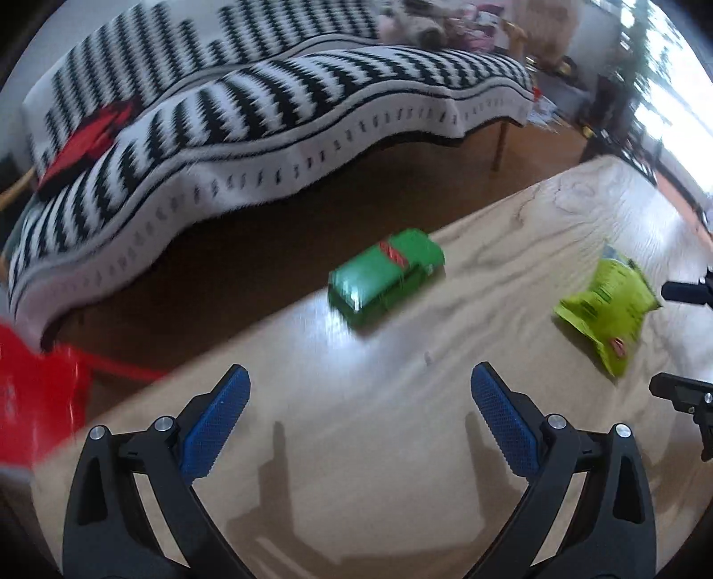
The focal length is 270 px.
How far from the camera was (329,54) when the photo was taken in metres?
0.492

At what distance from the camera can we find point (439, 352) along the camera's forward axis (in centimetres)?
15.1

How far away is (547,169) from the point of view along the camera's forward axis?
1035mm

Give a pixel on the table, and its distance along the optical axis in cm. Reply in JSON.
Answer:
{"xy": [356, 445], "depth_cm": 12.7}

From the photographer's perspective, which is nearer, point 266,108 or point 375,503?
point 375,503

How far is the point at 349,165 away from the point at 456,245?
0.410 metres

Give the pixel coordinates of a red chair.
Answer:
(35, 392)

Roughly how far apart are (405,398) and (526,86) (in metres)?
0.999

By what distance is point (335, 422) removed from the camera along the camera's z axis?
0.134m

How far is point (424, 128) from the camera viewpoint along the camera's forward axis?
54.0cm

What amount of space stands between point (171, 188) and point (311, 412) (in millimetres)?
425

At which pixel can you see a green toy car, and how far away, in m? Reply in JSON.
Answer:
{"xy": [385, 276], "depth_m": 0.151}

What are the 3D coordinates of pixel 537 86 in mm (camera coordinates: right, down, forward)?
(1410, -1600, 1350)

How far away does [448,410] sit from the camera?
133 mm

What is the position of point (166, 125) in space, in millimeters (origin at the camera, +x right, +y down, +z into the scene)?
(-351, -300, 343)

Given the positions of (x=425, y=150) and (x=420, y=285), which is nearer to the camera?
(x=420, y=285)

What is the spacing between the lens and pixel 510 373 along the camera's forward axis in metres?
0.140

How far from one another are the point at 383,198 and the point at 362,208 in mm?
80

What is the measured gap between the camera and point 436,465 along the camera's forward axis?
0.386 feet

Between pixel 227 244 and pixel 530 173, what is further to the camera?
pixel 530 173
